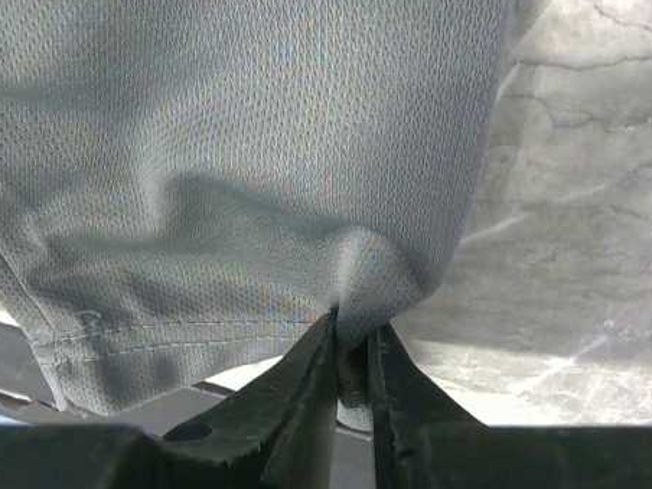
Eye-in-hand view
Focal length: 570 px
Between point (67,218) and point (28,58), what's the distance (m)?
From point (67,218) to point (28,58) it is 0.044 m.
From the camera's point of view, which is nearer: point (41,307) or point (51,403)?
Between point (41,307) and point (51,403), the one that comes first in depth is point (41,307).
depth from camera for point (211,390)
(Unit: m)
Measured from the camera, point (211,390) is 0.220 m away.
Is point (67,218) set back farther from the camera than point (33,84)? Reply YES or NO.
YES
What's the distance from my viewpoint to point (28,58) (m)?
The z-distance from the camera to point (28,58) is 0.113 m.
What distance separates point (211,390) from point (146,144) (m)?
Measured in 3D, the distance from point (211,390) to point (146,144) is 0.125 m.
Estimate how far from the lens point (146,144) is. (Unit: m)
The distance between the lens and point (146,144) is 0.122 m.
